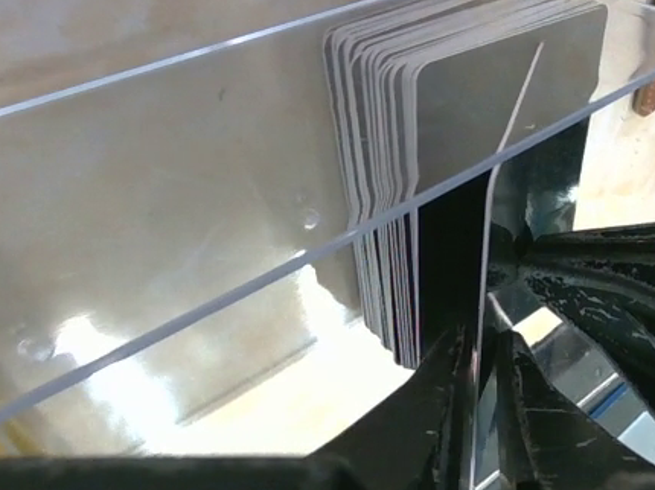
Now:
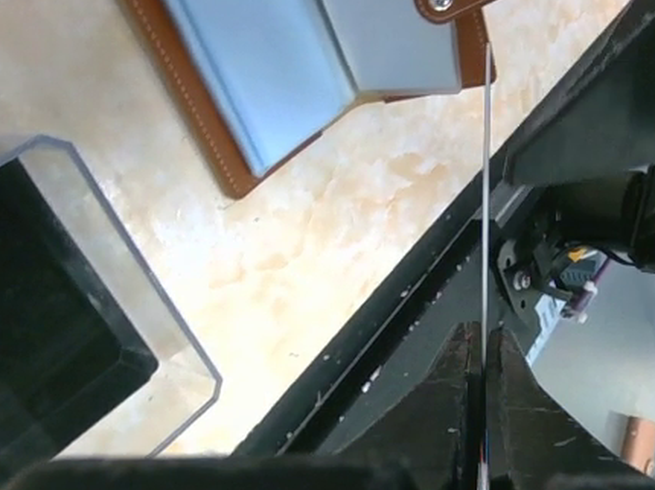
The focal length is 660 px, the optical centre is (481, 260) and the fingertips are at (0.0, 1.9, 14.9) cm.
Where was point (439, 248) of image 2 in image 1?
out of view
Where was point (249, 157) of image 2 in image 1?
out of view
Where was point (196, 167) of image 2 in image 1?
[627, 68]
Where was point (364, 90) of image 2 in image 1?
out of view
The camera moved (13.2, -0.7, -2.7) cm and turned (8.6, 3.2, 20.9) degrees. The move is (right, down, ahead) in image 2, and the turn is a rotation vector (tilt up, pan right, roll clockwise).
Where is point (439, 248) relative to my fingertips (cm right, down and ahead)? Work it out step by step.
Same point in image 1: out of view, so can't triangulate
Depth by eye ≈ 41.3 cm
Right of the camera = (x - centre x) * depth / focal length = (439 - 481) * 41.3 / 660 = -2.6 cm
Down from the camera = (y - centre y) * depth / focal length = (248 - 260) * 41.3 / 660 = -0.8 cm
From the fingertips = (right, down, depth) - fingertips = (-2.6, -0.8, 41.3) - (0.0, 1.9, 14.9) = (-2.6, -2.7, 26.4) cm
If I closed now, would that point be between the fingertips? no
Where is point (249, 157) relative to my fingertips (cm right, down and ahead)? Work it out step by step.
Same point in image 1: out of view, so can't triangulate
Depth by eye ≈ 27.3 cm
Right of the camera = (x - centre x) * depth / focal length = (249 - 481) * 27.3 / 660 = -9.6 cm
Down from the camera = (y - centre y) * depth / focal length = (157 - 260) * 27.3 / 660 = -4.3 cm
From the fingertips = (right, down, depth) - fingertips = (-9.6, -4.3, 27.3) - (0.0, 1.9, 14.9) = (-9.6, -6.2, 12.4) cm
If I closed now, would that point be between the fingertips? no
